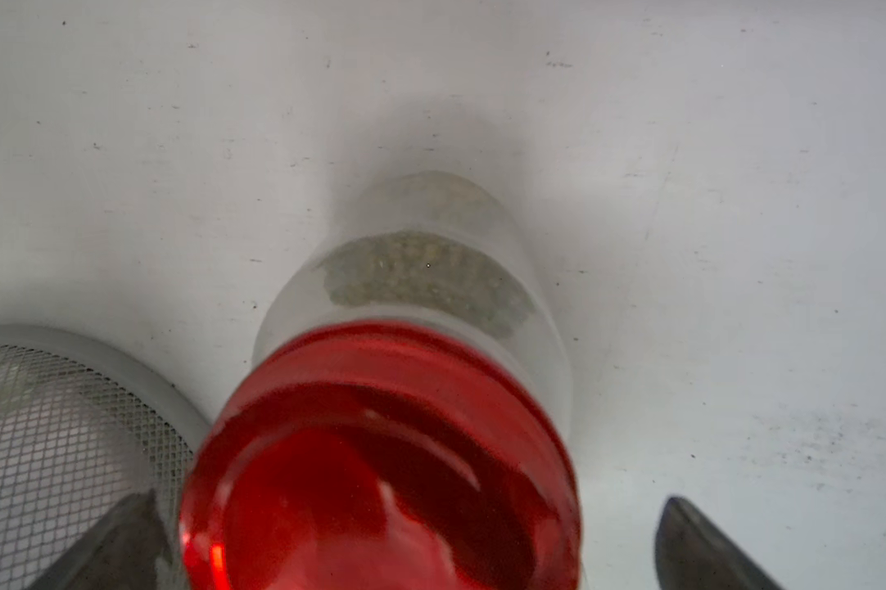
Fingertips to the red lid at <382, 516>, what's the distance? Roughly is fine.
2 centimeters.
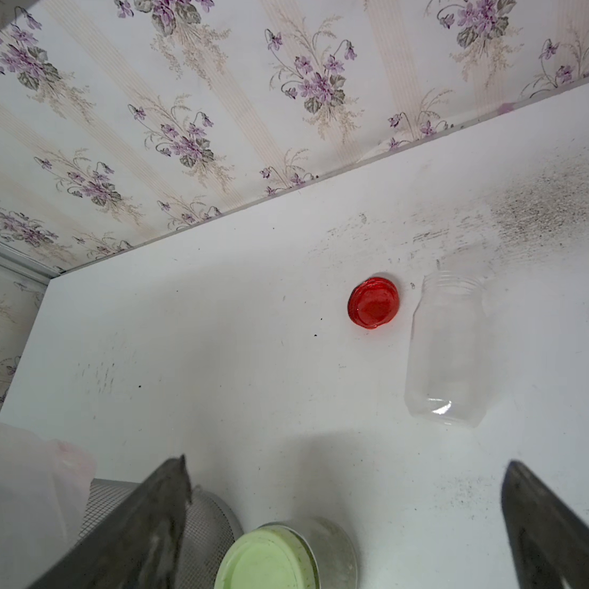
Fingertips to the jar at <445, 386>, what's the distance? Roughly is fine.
30 centimeters.
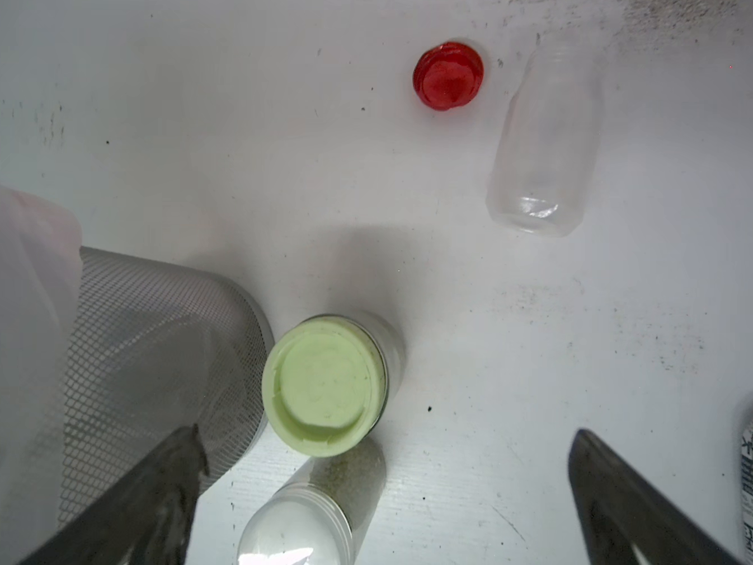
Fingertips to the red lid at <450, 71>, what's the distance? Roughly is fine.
34 centimeters.
